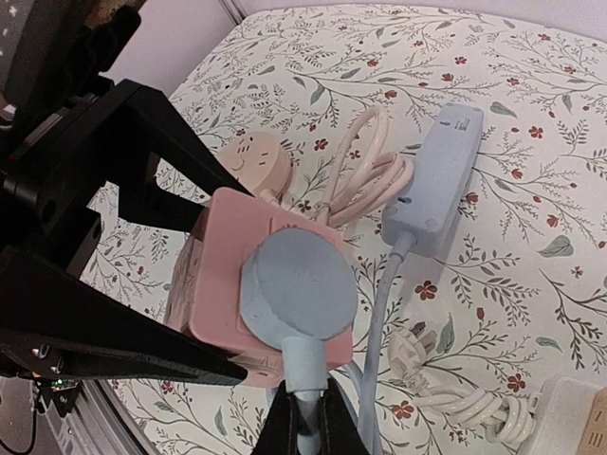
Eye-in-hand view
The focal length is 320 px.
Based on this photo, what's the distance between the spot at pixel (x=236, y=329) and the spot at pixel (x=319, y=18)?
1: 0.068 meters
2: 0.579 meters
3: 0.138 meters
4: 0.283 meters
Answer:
2
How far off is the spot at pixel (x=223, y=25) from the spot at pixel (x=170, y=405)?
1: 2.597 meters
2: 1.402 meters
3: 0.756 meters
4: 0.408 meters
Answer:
3
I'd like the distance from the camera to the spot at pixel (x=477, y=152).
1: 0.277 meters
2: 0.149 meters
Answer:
1
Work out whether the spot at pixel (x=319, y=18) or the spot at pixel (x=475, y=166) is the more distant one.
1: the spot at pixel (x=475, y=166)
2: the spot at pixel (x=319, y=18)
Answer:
2
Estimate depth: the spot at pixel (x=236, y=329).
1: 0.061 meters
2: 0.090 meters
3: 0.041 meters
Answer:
2
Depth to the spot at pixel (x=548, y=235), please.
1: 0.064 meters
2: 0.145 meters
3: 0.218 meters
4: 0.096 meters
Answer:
3
